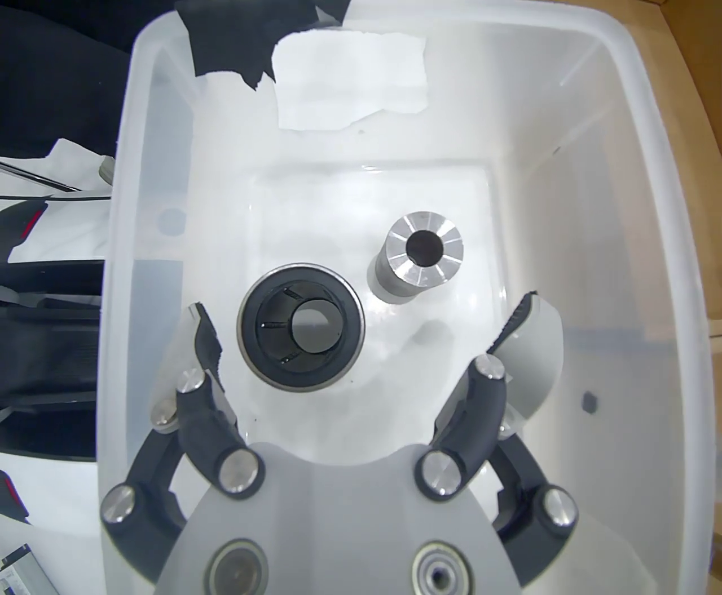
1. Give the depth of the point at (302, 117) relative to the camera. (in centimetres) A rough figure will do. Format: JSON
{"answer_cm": 14}
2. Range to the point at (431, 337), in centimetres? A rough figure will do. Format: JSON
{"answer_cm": 17}
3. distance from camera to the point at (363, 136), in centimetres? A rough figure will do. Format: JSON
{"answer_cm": 16}
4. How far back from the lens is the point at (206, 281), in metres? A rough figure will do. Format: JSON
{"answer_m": 0.17}
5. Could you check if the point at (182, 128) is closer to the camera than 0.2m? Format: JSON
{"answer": true}
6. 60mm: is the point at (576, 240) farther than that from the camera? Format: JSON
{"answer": true}
